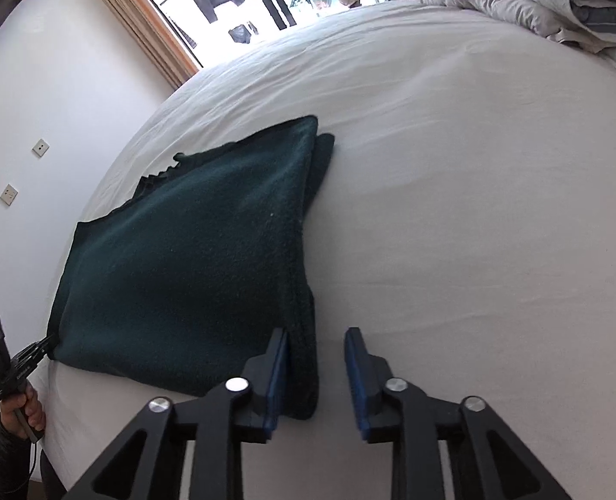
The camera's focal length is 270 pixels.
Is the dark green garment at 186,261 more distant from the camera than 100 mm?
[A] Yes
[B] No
A
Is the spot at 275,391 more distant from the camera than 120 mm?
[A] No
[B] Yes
A
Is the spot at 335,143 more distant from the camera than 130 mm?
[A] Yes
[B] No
A
